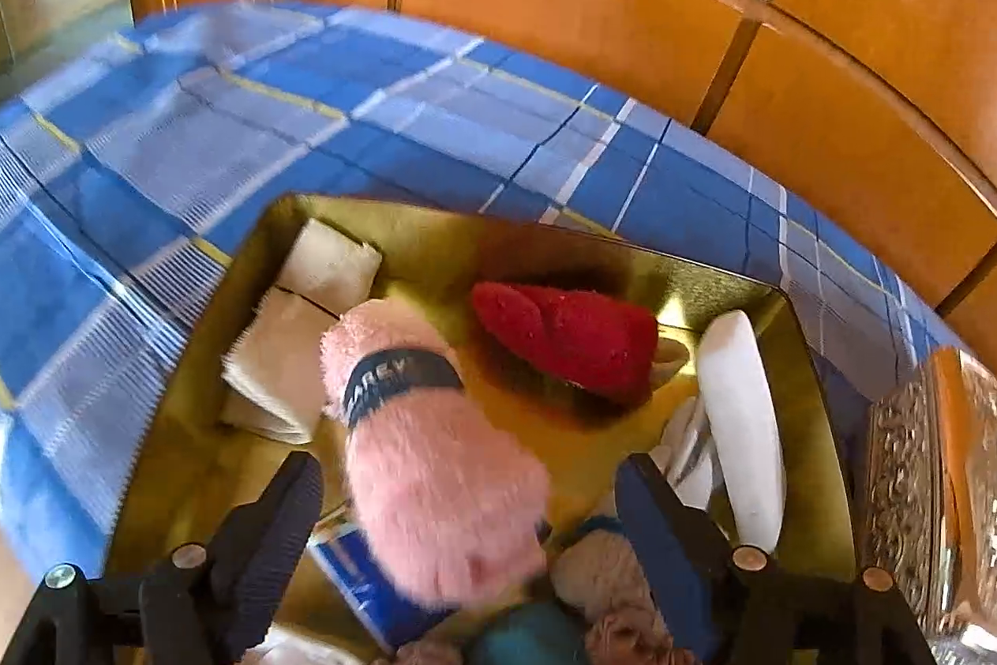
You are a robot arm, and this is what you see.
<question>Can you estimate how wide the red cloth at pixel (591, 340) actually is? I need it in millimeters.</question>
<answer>About 40 millimeters</answer>
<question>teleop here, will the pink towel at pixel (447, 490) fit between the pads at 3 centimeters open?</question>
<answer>No</answer>
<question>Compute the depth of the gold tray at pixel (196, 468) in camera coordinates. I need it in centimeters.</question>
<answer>About 17.0 centimeters</answer>
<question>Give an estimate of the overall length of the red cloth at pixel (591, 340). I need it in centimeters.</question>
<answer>About 8.8 centimeters</answer>
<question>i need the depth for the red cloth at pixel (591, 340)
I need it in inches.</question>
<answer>About 8.3 inches</answer>
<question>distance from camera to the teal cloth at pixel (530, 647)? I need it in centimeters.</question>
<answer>About 13.3 centimeters</answer>
